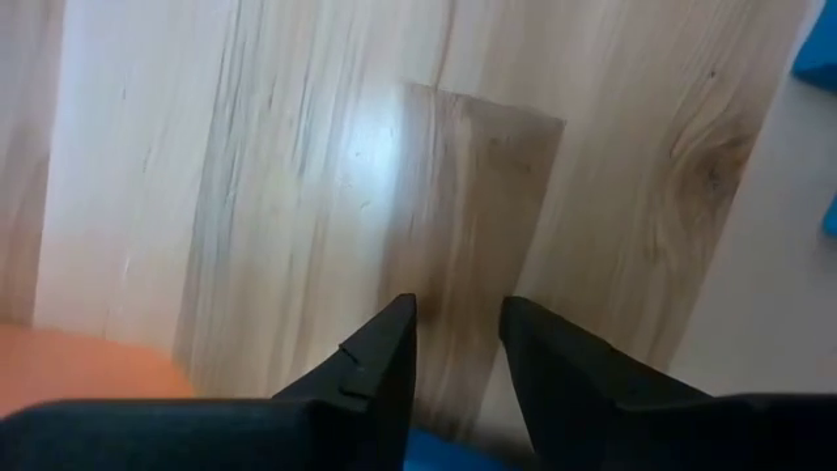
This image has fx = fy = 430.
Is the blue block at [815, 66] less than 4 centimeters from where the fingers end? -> No
